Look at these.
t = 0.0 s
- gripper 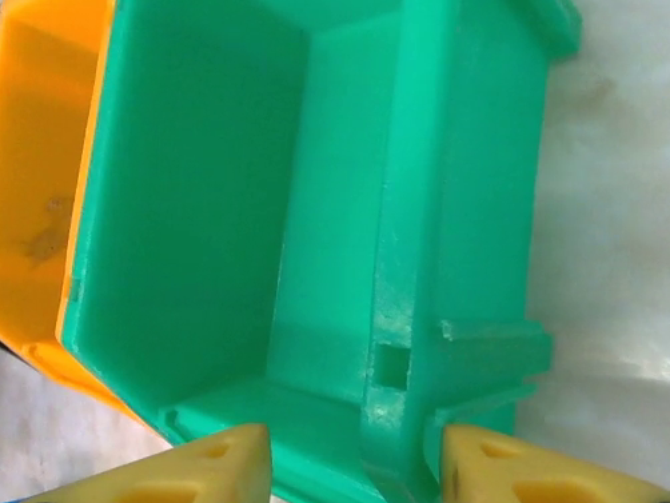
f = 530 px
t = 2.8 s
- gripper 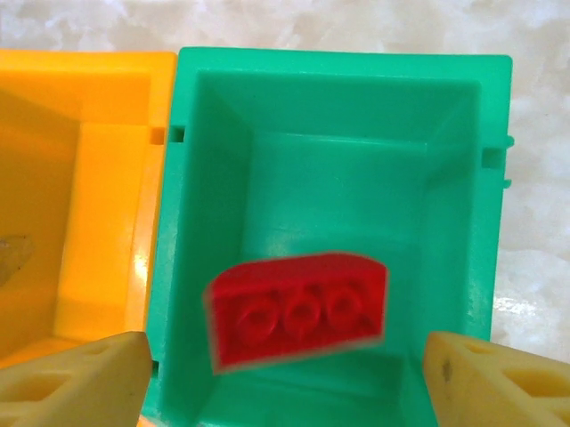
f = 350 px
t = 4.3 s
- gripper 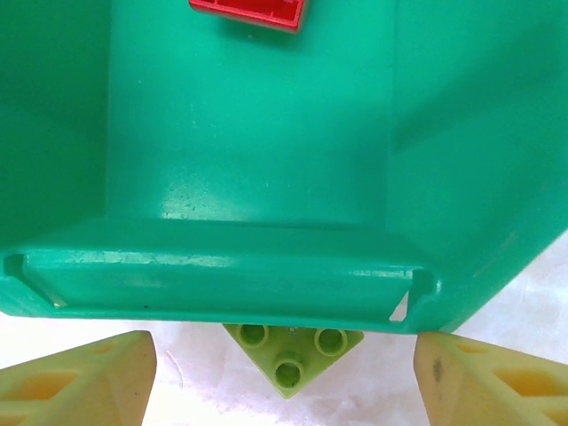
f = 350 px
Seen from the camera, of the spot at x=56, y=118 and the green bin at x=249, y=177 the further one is the green bin at x=249, y=177.
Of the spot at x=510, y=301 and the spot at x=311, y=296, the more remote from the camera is the spot at x=510, y=301.
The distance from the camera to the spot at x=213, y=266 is 0.079m.
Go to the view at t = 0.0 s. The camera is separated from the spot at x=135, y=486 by 0.070m.
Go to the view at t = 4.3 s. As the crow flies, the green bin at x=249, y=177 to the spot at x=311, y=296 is 0.052m.
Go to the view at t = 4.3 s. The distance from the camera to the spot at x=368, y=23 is 0.117m.
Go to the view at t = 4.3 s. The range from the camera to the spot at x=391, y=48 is 0.117m.
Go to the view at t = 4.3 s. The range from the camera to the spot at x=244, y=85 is 0.119m.
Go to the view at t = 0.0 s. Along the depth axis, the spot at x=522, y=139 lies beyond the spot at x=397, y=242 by 0.047m.
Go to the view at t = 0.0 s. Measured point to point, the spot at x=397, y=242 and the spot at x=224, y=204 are 0.113m apart.
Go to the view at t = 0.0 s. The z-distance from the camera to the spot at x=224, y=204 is 0.188m.
